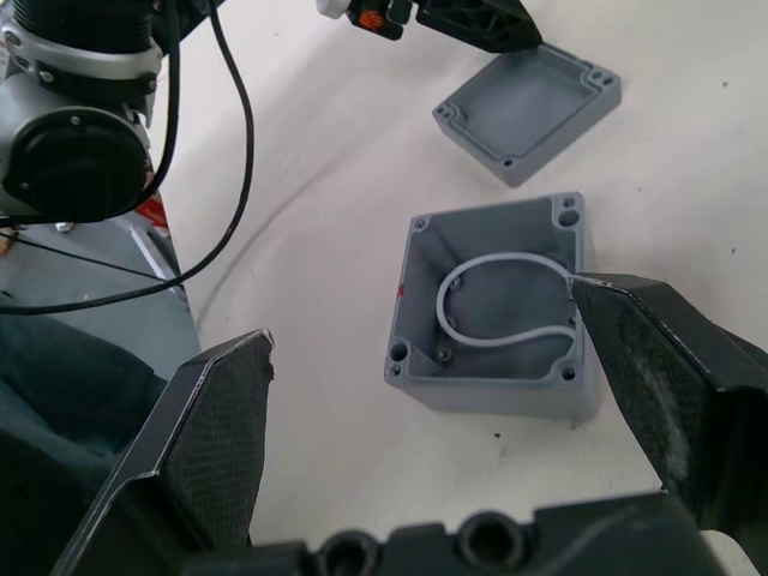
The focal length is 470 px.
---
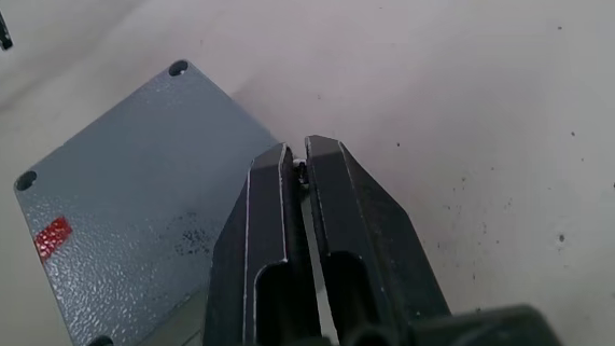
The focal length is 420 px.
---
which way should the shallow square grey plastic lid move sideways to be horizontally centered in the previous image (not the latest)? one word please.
left
